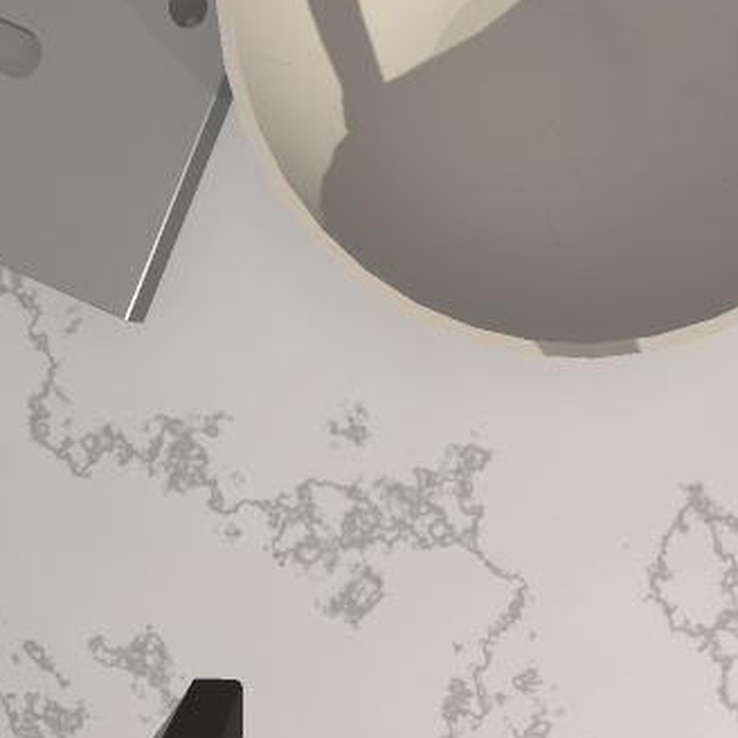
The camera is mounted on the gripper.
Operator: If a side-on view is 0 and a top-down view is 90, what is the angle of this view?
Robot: 87°
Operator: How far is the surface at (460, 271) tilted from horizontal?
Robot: 53°
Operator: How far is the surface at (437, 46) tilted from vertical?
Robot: 85°
